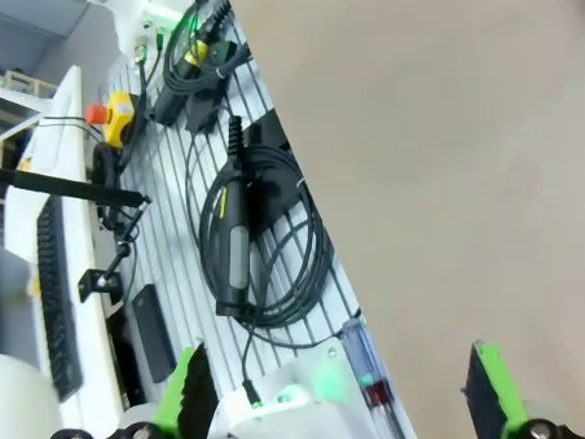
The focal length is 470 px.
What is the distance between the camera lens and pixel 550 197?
23.4cm

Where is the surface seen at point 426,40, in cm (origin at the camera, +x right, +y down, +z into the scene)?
(9.2, -12.6, 30.4)

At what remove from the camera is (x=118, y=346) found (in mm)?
774

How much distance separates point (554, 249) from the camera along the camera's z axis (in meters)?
0.229

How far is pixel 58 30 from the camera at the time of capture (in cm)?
348.0

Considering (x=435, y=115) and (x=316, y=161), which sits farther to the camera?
(x=316, y=161)

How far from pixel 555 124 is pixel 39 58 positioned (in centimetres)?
464.8

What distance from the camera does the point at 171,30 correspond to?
77.1cm

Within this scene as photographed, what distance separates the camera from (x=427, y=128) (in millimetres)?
295

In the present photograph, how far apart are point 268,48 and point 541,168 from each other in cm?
27.6

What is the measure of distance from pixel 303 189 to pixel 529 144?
12.06 inches

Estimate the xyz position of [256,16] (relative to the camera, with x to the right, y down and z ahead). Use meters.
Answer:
(-0.039, -0.202, 0.440)

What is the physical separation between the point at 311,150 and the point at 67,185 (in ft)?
1.218

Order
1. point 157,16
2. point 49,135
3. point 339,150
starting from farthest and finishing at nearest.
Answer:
1. point 49,135
2. point 157,16
3. point 339,150

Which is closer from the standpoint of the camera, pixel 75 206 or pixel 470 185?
pixel 470 185

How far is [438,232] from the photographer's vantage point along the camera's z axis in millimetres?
280

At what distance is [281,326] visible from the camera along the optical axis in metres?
0.541

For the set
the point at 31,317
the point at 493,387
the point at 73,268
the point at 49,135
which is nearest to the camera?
the point at 493,387

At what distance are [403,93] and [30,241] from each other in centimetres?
105.4

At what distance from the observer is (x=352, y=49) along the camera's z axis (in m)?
0.348

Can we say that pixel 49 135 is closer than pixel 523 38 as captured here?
No

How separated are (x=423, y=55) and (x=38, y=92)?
3.234m

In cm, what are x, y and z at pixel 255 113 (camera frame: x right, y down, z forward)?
(-5.1, -14.3, 62.3)
